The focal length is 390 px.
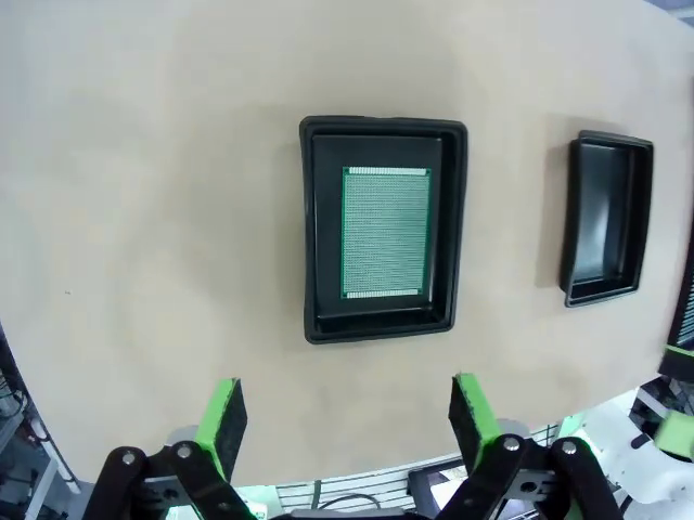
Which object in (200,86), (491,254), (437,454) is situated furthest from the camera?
(437,454)

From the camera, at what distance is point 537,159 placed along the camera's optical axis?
35.2 centimetres

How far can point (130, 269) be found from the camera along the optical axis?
1.035ft

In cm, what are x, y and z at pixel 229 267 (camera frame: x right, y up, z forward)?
(-10.3, -0.2, 33.2)

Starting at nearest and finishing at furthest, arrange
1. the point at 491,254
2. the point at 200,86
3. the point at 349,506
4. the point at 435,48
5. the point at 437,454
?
the point at 200,86, the point at 435,48, the point at 491,254, the point at 437,454, the point at 349,506

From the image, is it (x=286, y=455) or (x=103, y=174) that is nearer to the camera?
(x=103, y=174)

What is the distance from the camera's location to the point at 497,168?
348mm

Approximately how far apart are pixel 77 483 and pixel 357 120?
217.8cm

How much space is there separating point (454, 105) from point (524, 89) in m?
0.081

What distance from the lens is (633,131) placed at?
1.189 feet

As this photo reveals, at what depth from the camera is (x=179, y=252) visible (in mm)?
320

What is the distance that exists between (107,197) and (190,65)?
133mm

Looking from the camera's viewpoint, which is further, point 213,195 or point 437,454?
point 437,454

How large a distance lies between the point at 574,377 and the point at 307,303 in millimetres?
391

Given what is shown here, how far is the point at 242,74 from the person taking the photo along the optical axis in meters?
0.284

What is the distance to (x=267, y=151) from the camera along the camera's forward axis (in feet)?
1.010

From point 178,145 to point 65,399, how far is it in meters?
0.312

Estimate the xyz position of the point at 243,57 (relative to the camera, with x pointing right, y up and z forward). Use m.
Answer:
(-0.084, 0.169, 0.280)

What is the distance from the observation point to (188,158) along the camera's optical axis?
11.71 inches

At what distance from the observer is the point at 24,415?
1.227 metres

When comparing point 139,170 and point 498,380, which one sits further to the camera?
point 498,380

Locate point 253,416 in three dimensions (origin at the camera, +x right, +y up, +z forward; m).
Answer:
(-0.100, -0.161, 0.385)

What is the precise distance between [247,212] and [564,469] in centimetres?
29.4
